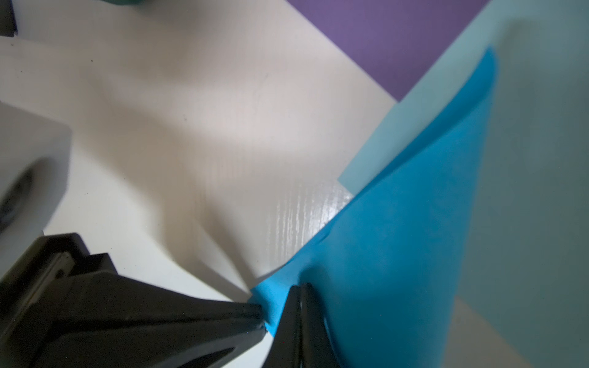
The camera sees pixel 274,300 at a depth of 4.0 in.
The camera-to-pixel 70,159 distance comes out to 8.3 in.
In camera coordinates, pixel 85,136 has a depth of 7.2 in.
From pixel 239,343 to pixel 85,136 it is 8.3 in.
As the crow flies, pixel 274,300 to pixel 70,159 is 10.1 in.
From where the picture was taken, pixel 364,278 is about 2.9 in away.
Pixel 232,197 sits 4.1 in from the camera.
